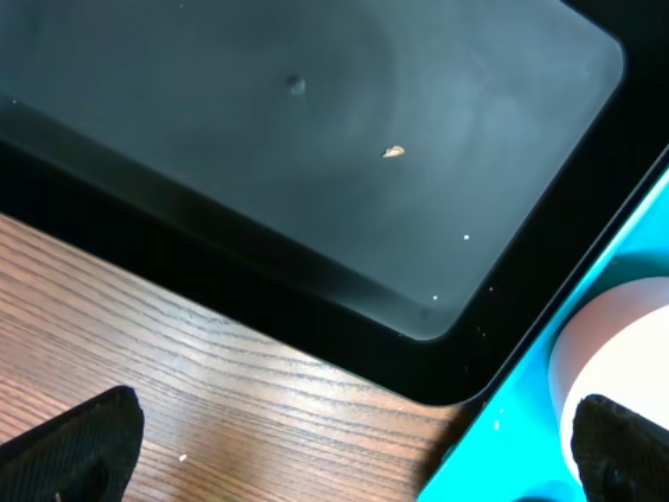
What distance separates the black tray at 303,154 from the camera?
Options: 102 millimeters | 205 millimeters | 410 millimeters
205 millimeters
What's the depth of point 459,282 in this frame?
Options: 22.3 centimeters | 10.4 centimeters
22.3 centimeters
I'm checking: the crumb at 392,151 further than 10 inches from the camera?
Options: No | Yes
No
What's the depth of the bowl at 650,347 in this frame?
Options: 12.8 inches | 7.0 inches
7.0 inches
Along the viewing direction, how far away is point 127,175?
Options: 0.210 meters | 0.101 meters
0.210 meters
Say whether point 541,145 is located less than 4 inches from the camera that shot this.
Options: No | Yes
No
